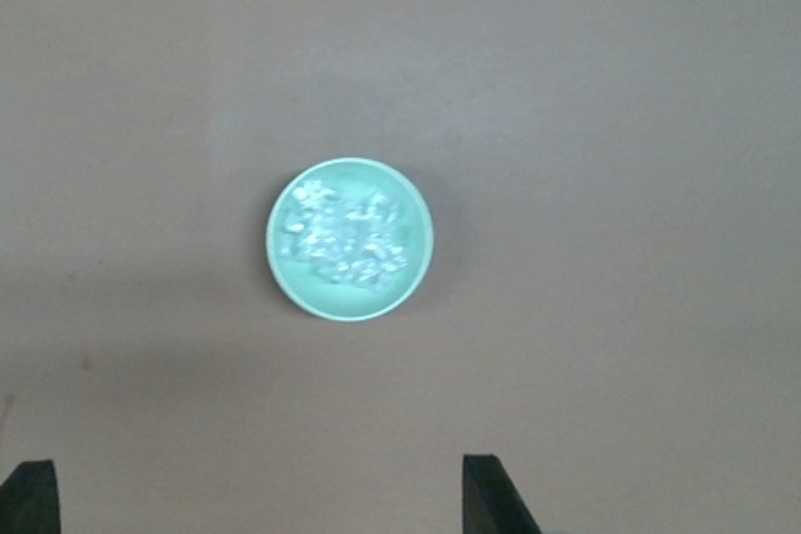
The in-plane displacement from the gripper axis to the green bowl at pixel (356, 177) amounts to 58 mm right and 46 mm up.
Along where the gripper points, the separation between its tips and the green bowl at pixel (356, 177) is 437 mm.
